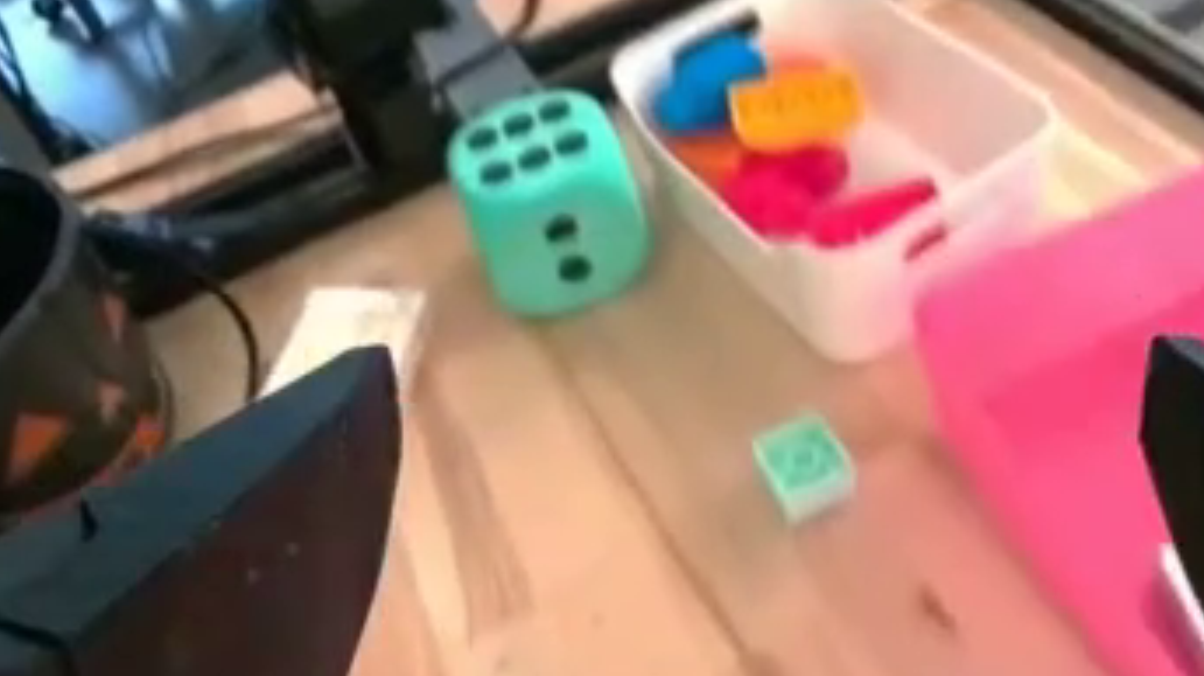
Q: Distance, the orange block at pixel [792, 110] to the green die at pixel [537, 155]? Give it in centimetres.
A: 13.1 cm
Q: Hey, how wide's the green die at pixel [537, 155]? Give it in centimetres.
A: 7.9 cm
Q: Range to the orange block at pixel [792, 110]? Give it in centimetres.
A: 57.5 cm
